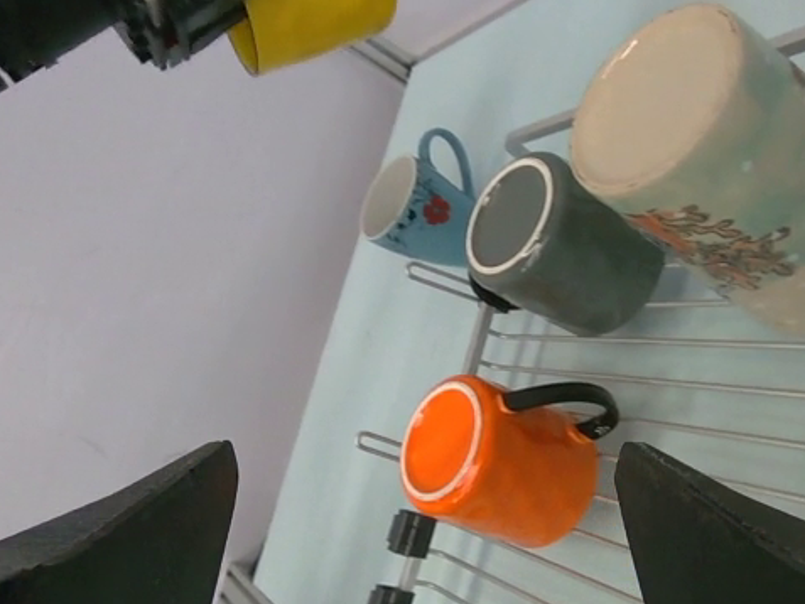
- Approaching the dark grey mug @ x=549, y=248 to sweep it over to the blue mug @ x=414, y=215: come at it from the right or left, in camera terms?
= right
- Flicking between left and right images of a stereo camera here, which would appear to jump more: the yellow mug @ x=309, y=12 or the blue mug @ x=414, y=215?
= the yellow mug
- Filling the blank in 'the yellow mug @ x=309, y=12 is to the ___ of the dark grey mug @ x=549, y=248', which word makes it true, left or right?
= left
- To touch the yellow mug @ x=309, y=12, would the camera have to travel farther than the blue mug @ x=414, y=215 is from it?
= no
